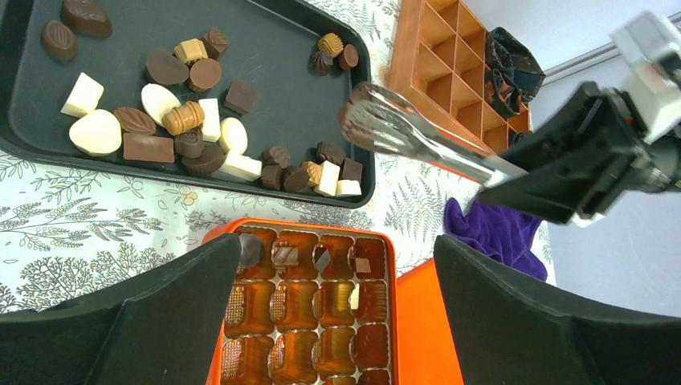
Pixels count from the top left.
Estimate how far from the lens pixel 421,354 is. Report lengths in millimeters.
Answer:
Approximately 435mm
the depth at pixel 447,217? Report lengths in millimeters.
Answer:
Approximately 530mm
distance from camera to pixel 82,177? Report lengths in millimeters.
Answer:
Approximately 255mm
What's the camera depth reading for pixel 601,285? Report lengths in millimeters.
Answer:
Approximately 736mm
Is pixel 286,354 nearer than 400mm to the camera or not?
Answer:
Yes
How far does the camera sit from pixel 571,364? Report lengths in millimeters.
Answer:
Approximately 62mm
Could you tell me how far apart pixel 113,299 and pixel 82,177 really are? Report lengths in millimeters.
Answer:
Approximately 233mm
